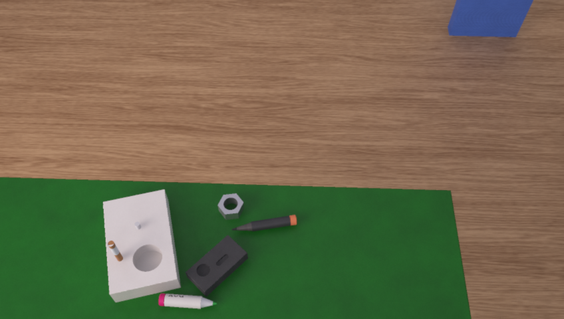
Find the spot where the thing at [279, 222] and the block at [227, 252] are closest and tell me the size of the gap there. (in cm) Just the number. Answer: 1.6
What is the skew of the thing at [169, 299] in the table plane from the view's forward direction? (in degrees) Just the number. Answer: 86
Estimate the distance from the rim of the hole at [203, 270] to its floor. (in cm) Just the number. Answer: 0.6
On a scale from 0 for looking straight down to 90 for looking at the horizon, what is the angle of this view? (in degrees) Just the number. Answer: 34
